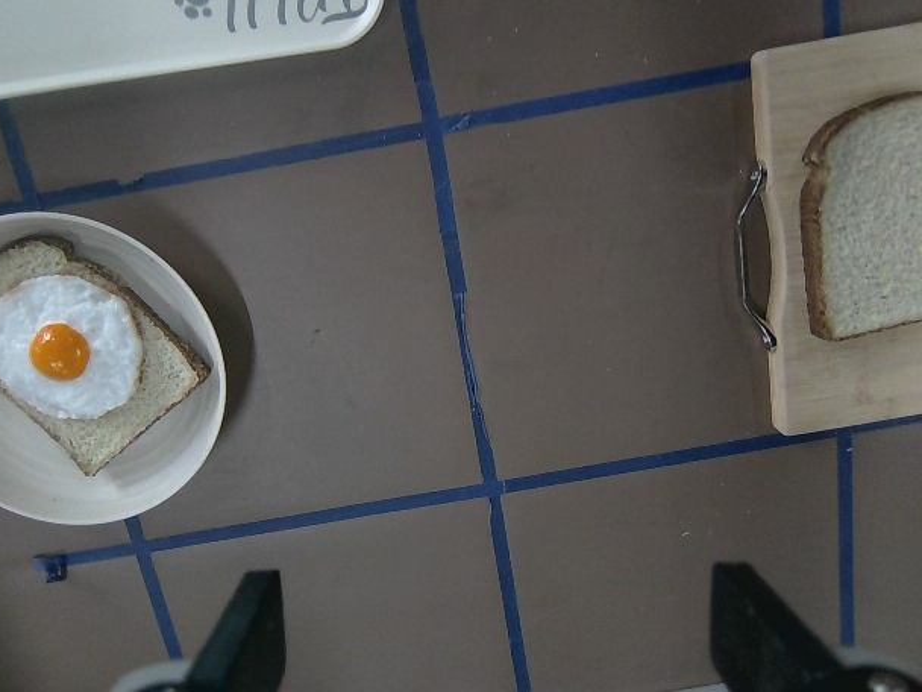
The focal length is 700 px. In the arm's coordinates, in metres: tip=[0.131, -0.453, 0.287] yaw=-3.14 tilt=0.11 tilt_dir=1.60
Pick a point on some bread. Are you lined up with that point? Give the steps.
Bread: pixel (863, 187)
Going straight down, the gripper lands at: (458, 328)
Error right in the image ≈ 0.235 m
Error up in the image ≈ 0.085 m
Image right, in the arm's axes = (cos(yaw), sin(yaw)) = (cos(-3.14), sin(-3.14)) = (-1.000, -0.002)
Image up, in the arm's axes = (-sin(yaw), cos(yaw)) = (0.002, -1.000)
Move = error right · image right + error up · image up = 0.235 · (-1.000, -0.002) + 0.085 · (0.002, -1.000) = (-0.235, -0.085) m
Target = tip + move = (0.131, -0.453) + (-0.235, -0.085) = (-0.104, -0.538) m
Distance to move = √((-0.235)² + (-0.085)²) = 0.250 m
Lined up (within 0.02 m)? 0.250 ≥ 0.02, so no
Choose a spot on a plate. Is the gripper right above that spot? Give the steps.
Plate: pixel (3, 456)
Going straight down, the gripper lands at: (458, 328)
Error right in the image ≈ -0.295 m
Error up in the image ≈ -0.079 m
Image right, in the arm's axes = (cos(yaw), sin(yaw)) = (cos(-3.14), sin(-3.14)) = (-1.000, -0.002)
Image up, in the arm's axes = (-sin(yaw), cos(yaw)) = (0.002, -1.000)
Move = error right · image right + error up · image up = -0.295 · (-1.000, -0.002) + (-0.079) · (0.002, -1.000) = (0.295, 0.080) m
Target = tip + move = (0.131, -0.453) + (0.295, 0.080) = (0.426, -0.373) m
Distance to move = √(0.295² + 0.080²) = 0.306 m
Lined up (within 0.02 m)? 0.306 ≥ 0.02, so no
